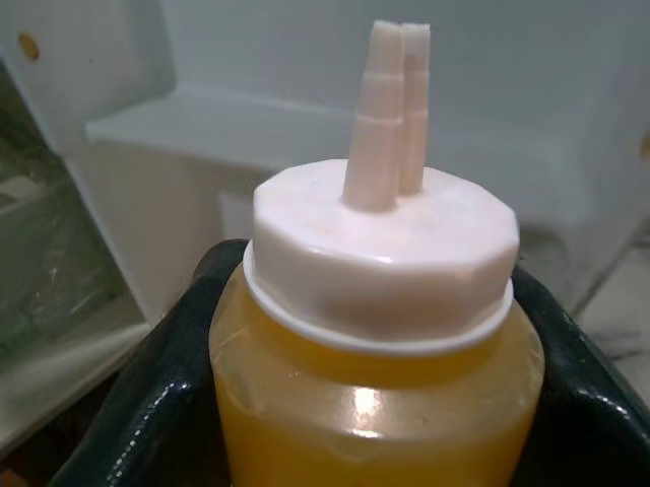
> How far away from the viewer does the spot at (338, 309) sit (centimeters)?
It's about 5.3 cm away.
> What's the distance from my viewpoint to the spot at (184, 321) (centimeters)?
Its depth is about 6.0 cm.
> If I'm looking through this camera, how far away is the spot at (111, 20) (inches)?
10.6 in or so.
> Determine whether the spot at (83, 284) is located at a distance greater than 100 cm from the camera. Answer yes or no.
No
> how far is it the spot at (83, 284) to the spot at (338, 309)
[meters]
About 0.640 m.
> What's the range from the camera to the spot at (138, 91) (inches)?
11.9 in, roughly.
